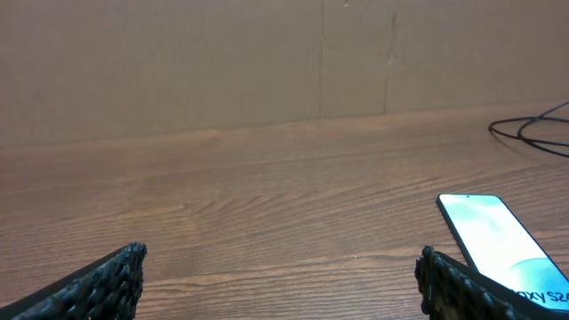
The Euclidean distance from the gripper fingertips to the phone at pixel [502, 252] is 11.9 inches.
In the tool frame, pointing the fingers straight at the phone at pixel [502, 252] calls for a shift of 8.7 inches right and 5.5 inches down.
